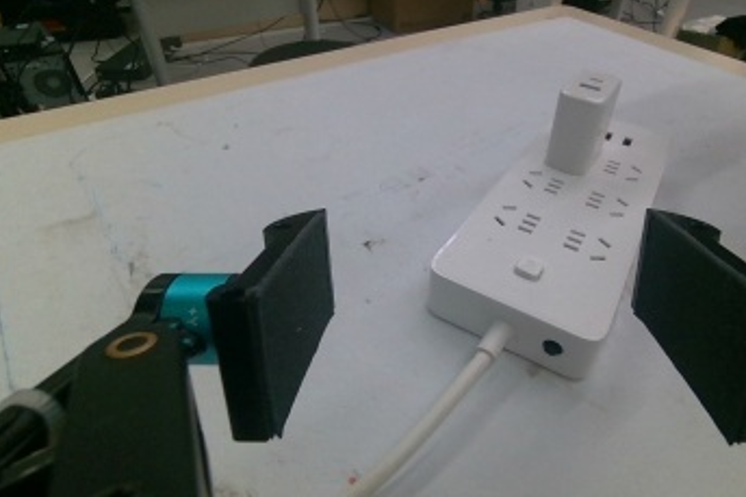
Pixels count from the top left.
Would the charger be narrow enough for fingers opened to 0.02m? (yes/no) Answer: no
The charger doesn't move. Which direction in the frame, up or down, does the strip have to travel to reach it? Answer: up
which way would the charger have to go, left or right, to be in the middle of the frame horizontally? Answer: left
